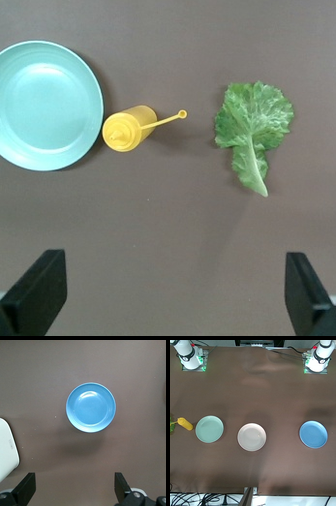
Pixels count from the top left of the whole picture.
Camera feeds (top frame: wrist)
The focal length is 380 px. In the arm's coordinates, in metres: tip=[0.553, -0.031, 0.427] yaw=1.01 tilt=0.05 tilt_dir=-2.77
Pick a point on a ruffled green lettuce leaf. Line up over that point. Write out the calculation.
Ruffled green lettuce leaf: at (253, 124)
Where the gripper would land: (205, 138)
Gap right in the picture ≈ 0.074 m
Gap up in the picture ≈ 0.024 m
Picture right, in the arm's axes = (cos(yaw), sin(yaw)) = (cos(1.01), sin(1.01)) = (0.532, 0.847)
Picture up, in the arm's axes = (-sin(yaw), cos(yaw)) = (-0.847, 0.532)
Move = gap right * picture right + gap up * picture up = 0.074 * (0.532, 0.847) + 0.024 * (-0.847, 0.532) = (0.019, 0.075) m
New position = tip + move = (0.553, -0.031) + (0.019, 0.075) = (0.572, 0.044) m
Distance to move = sqrt(0.019^2 + 0.075^2) = 0.077 m
Lined up already (within 0.02 m)? 0.077 >= 0.02, so no
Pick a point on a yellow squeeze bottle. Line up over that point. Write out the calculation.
Yellow squeeze bottle: at (129, 130)
Where the gripper would land: (205, 138)
Gap right in the picture ≈ -0.085 m
Gap up in the picture ≈ 0.029 m
Picture right, in the arm's axes = (cos(yaw), sin(yaw)) = (cos(1.01), sin(1.01)) = (0.532, 0.847)
Picture up, in the arm's axes = (-sin(yaw), cos(yaw)) = (-0.847, 0.532)
Move = gap right * picture right + gap up * picture up = -0.085 * (0.532, 0.847) + 0.029 * (-0.847, 0.532) = (-0.070, -0.057) m
New position = tip + move = (0.553, -0.031) + (-0.070, -0.057) = (0.483, -0.088) m
Distance to move = sqrt((-0.070)^2 + (-0.057)^2) = 0.090 m
Lined up already (within 0.02 m)? 0.090 >= 0.02, so no
